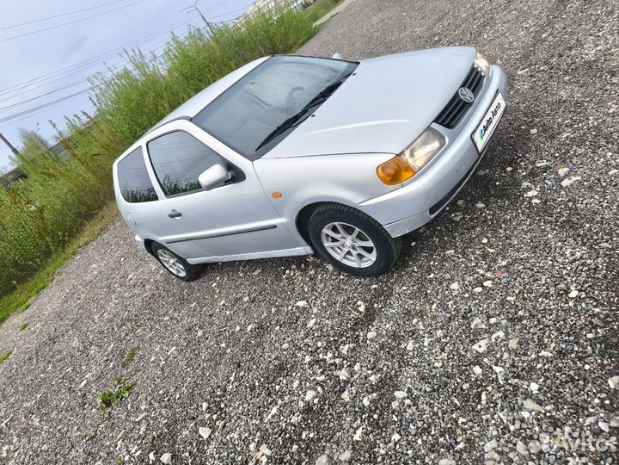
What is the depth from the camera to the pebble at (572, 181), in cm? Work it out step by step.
Edges: (561, 185), (579, 176)
Physical size parallel to the image plane ≈ 15.7 cm
Size in pixels = sqrt((579 - 561)^2 + (185 - 176)^2) = 20 px
Focal length ≈ 400 px
Depth = focal length * physical size / size in pixels = 400 * 15.7 / 20 = 314.0 cm
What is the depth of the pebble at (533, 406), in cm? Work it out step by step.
Edges: (526, 400), (542, 412)
Physical size parallel to the image plane ≈ 10.6 cm
Size in pixels = sqrt((542 - 526)^2 + (412 - 400)^2) = 20 px
Depth = focal length * physical size / size in pixels = 400 * 10.6 / 20 = 212.0 cm
